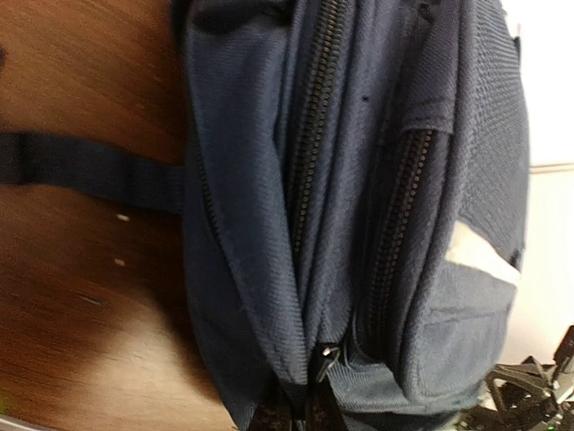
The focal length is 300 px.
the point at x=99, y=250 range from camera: 12.7 cm
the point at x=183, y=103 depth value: 15.7 cm
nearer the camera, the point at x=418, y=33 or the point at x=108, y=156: The point at x=418, y=33
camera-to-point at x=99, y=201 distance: 12.7 cm
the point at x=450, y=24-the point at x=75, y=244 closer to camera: The point at x=450, y=24
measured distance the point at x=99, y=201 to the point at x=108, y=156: 2.3 cm
